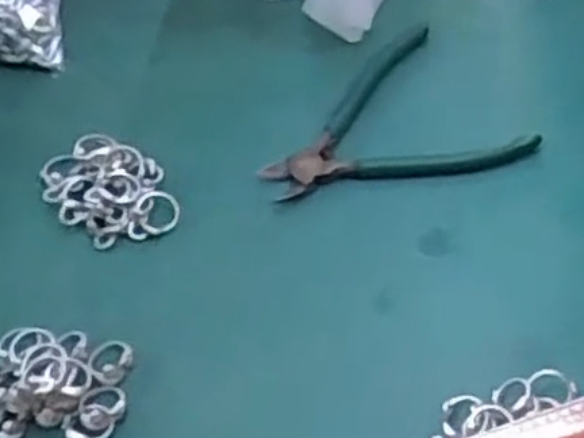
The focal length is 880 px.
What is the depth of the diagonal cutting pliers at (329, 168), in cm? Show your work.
Edges: (428, 24), (273, 180)
Physical size across the line of sight ≈ 12.7 cm
Size in the image = sqrt((428 - 273)^2 + (180 - 24)^2) = 220 px
Distance = focal length * physical size / size in the image = 880 * 12.7 / 220 = 50.8 cm
